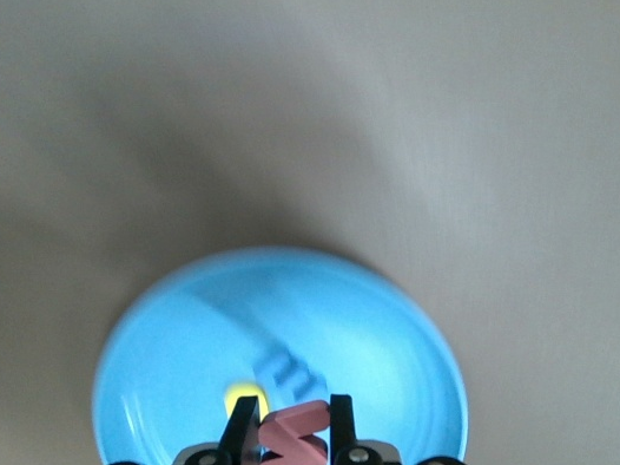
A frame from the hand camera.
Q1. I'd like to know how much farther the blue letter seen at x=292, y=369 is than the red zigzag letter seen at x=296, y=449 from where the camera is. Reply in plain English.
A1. Roughly 9.8 centimeters farther from the camera.

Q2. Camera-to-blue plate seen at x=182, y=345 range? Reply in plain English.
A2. The camera is 24.4 centimeters from the blue plate seen at x=182, y=345.

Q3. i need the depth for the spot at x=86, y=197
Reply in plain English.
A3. 23.8 centimeters or so.

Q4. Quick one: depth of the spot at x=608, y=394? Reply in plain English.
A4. It's roughly 24.9 centimeters from the lens.

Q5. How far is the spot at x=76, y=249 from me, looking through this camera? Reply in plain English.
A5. That's 24.4 centimeters.

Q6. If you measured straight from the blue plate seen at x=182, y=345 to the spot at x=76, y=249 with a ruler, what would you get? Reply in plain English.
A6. Best guess: 7.5 centimeters.

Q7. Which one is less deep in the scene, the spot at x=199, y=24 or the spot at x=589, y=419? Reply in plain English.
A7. the spot at x=199, y=24

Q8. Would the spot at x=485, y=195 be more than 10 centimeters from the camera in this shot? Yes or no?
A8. Yes.

